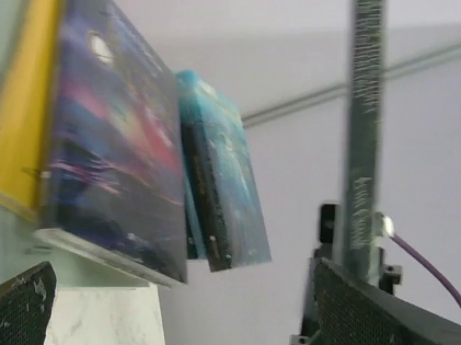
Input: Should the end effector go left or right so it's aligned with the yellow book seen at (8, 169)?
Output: Left
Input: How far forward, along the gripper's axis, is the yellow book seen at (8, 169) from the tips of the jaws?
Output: Roughly 3.3 inches
